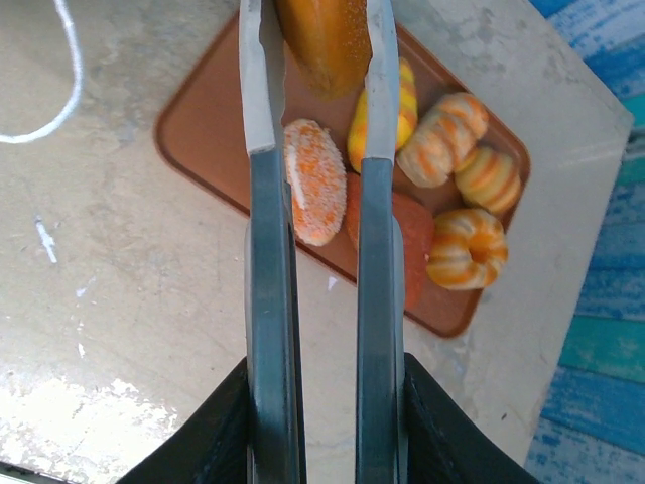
> I want to know how far the brown tray at (203, 125) is from the camera.
About 0.345 meters
> I want to know how far point (183, 326) is from the camera.
About 0.334 meters
> I want to know how far point (304, 322) is from the camera.
About 0.378 meters
> I want to know how far point (477, 279) is from the camera.
About 0.404 meters
> I want to know how far point (120, 412) is from the camera.
About 0.312 meters
> I want to know how far point (157, 199) is from the camera.
About 0.330 meters
> Estimate the distance between the camera and point (251, 303).
About 0.080 meters
> Would point (502, 164) be more than 0.3 meters from the camera in this shot? Yes or no?
Yes
